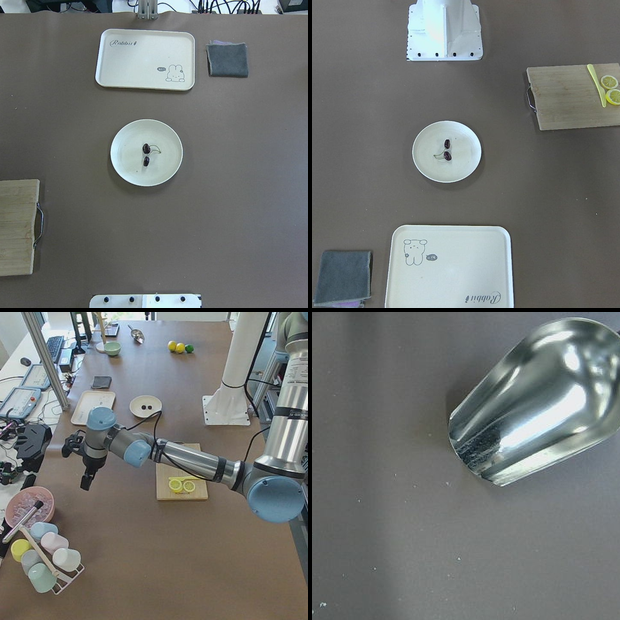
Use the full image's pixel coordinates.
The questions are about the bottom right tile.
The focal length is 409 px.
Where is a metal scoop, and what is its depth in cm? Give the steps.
Pixel: (543, 411)
Endpoints: (557, 320), (611, 434)
Size in pixels = √((611 − 557)² + (434 − 320)²) = 126 px
Physical size ≈ 9.8 cm
Distance from the camera = focal length × physical size / size in pixels = 409 × 9.8 / 126 = 31.8 cm
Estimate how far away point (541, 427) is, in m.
0.328
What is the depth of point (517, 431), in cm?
33.1
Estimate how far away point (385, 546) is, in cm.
34.5
